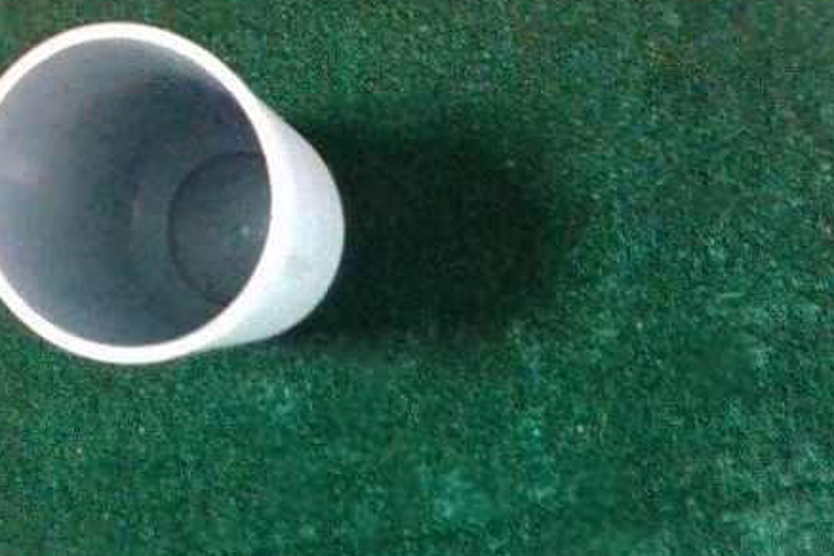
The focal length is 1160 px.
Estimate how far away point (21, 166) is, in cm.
27.8
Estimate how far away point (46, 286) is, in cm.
27.9
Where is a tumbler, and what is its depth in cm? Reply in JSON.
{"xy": [147, 189], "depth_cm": 35.0}
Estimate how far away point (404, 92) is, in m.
0.359
